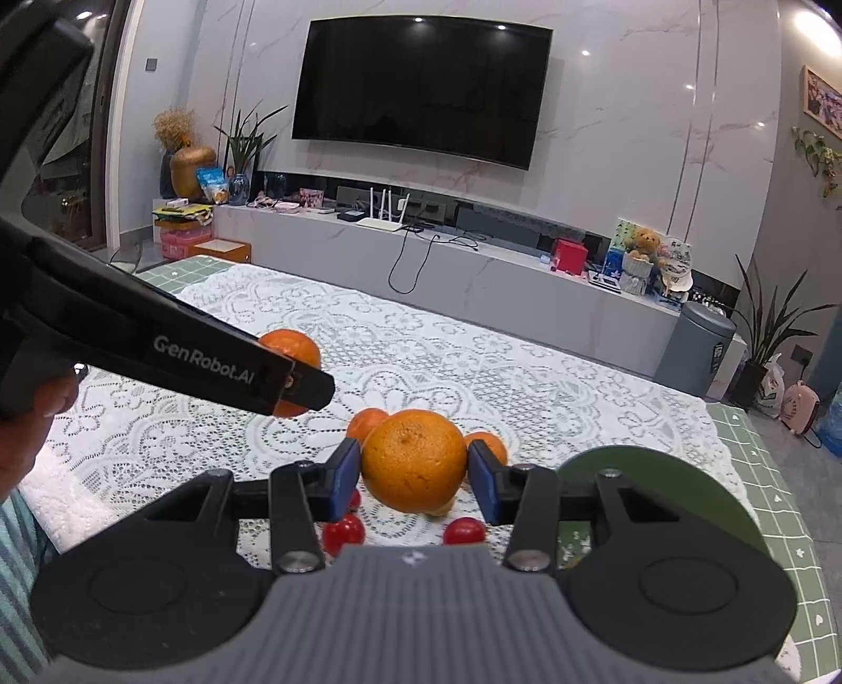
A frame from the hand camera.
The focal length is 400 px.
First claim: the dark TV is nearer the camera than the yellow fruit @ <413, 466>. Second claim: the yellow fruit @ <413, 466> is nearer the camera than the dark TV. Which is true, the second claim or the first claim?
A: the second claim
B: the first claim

A: the second claim

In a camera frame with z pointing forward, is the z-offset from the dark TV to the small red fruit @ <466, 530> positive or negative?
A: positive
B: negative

B: negative

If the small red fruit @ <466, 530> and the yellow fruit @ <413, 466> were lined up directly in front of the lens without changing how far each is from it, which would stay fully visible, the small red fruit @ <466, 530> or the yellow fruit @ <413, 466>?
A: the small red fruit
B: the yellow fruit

B: the yellow fruit

